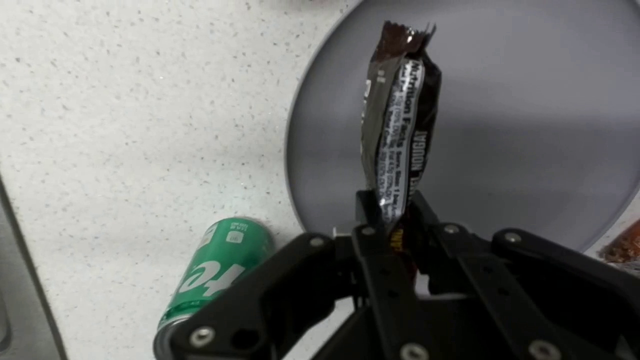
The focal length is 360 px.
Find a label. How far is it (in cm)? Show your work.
Pixel: (403, 149)
Opposite edges: (388, 223), (419, 61)
Size in the image = sqrt((419 - 388)^2 + (223 - 61)^2) = 165 px
Physical size: about 6.4 cm
Depth = focal length * physical size / size in the image = 360 * 6.4 / 165 = 14.0 cm
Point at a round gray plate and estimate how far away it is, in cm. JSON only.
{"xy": [534, 164], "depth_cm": 27.5}
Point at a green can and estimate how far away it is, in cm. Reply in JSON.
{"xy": [236, 248], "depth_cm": 24.6}
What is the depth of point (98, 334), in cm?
33.2
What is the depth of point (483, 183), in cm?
28.0
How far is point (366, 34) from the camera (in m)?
0.229
